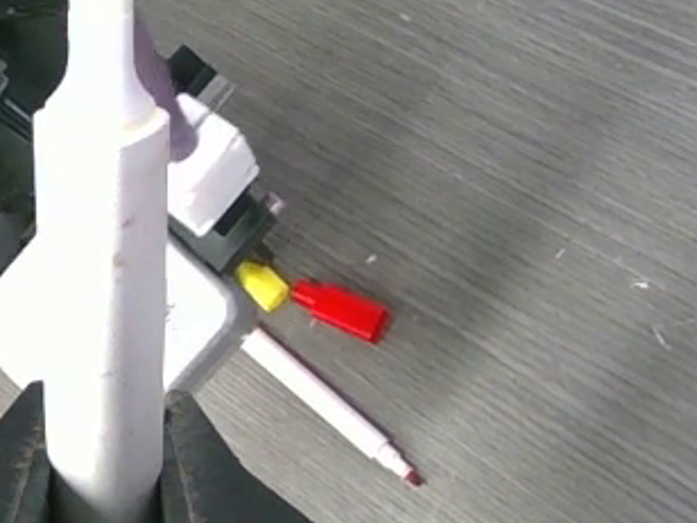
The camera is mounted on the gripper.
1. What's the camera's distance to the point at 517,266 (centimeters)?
34.9cm
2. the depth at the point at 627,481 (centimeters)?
32.8cm
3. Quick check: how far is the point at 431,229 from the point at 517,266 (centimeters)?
3.1cm
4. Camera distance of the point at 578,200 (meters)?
0.348m
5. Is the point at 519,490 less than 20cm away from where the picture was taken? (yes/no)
no
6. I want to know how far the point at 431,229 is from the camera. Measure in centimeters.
35.9cm
